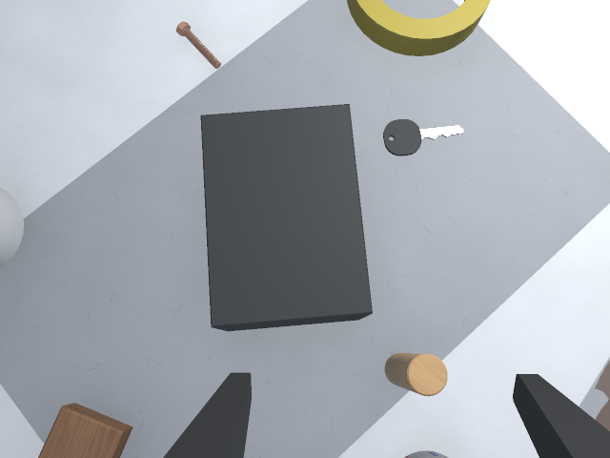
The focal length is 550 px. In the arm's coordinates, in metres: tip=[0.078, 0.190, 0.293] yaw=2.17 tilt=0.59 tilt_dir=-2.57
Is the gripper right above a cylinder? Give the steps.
Cylinder: at (416, 372)
Going straight down, the gripper lands at: (331, 362)
Gap right in the picture: about 0.041 m
Gap up in the picture: about -0.004 m
Picture right, in the arm's axes = (cos(yaw), sin(yaw)) = (cos(2.17), sin(2.17)) = (-0.564, 0.826)
Picture up, in the arm's axes = (-sin(yaw), cos(yaw)) = (-0.826, -0.564)
Move = gap right * picture right + gap up * picture up = 0.041 * (-0.564, 0.826) + (-0.004) * (-0.826, -0.564) = (-0.020, 0.036) m
Target = tip + move = (0.078, 0.190) + (-0.020, 0.036) = (0.058, 0.226) m
Distance to move = sqrt((-0.020)^2 + 0.036^2) = 0.041 m
Lined up (within 0.02 m)? 0.041 >= 0.02, so no
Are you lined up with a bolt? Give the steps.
Bolt: at (186, 31)
Going straight down, the gripper lands at: (331, 362)
Gap right in the picture: about -0.107 m
Gap up in the picture: about 0.238 m
Picture right, in the arm's axes = (cos(yaw), sin(yaw)) = (cos(2.17), sin(2.17)) = (-0.564, 0.826)
Picture up, in the arm's axes = (-sin(yaw), cos(yaw)) = (-0.826, -0.564)
Move = gap right * picture right + gap up * picture up = -0.107 * (-0.564, 0.826) + 0.238 * (-0.826, -0.564) = (-0.136, -0.223) m
Target = tip + move = (0.078, 0.190) + (-0.136, -0.223) = (-0.058, -0.033) m
Distance to move = sqrt((-0.136)^2 + (-0.223)^2) = 0.261 m
Lined up (within 0.02 m)? 0.261 >= 0.02, so no
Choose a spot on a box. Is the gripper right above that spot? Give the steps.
Box: at (283, 218)
Going straight down, the gripper lands at: (331, 362)
Gap right in the picture: about -0.030 m
Gap up in the picture: about 0.080 m
Picture right, in the arm's axes = (cos(yaw), sin(yaw)) = (cos(2.17), sin(2.17)) = (-0.564, 0.826)
Picture up, in the arm's axes = (-sin(yaw), cos(yaw)) = (-0.826, -0.564)
Move = gap right * picture right + gap up * picture up = -0.030 * (-0.564, 0.826) + 0.080 * (-0.826, -0.564) = (-0.049, -0.070) m
Target = tip + move = (0.078, 0.190) + (-0.049, -0.070) = (0.029, 0.120) m
Distance to move = sqrt((-0.049)^2 + (-0.070)^2) = 0.085 m
Lined up (within 0.02 m)? 0.085 >= 0.02, so no
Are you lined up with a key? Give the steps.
Key: at (412, 135)
Going straight down, the gripper lands at: (331, 362)
Gap right in the picture: about 0.059 m
Gap up in the picture: about 0.159 m
Picture right, in the arm's axes = (cos(yaw), sin(yaw)) = (cos(2.17), sin(2.17)) = (-0.564, 0.826)
Picture up, in the arm's axes = (-sin(yaw), cos(yaw)) = (-0.826, -0.564)
Move = gap right * picture right + gap up * picture up = 0.059 * (-0.564, 0.826) + 0.159 * (-0.826, -0.564) = (-0.165, -0.041) m
Target = tip + move = (0.078, 0.190) + (-0.165, -0.041) = (-0.087, 0.149) m
Distance to move = sqrt((-0.165)^2 + (-0.041)^2) = 0.170 m
Lined up (within 0.02 m)? 0.170 >= 0.02, so no
